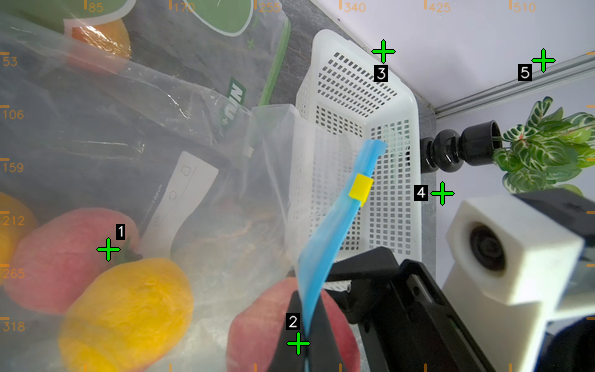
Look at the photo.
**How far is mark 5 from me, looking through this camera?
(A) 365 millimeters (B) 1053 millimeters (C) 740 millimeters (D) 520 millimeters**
D

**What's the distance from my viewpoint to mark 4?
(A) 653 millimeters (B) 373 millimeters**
A

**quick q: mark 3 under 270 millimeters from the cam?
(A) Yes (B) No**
B

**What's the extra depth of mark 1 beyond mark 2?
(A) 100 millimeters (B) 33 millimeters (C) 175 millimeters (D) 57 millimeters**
A

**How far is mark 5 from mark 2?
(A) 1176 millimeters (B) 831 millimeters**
B

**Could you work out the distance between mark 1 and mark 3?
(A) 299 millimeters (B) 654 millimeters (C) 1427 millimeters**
B

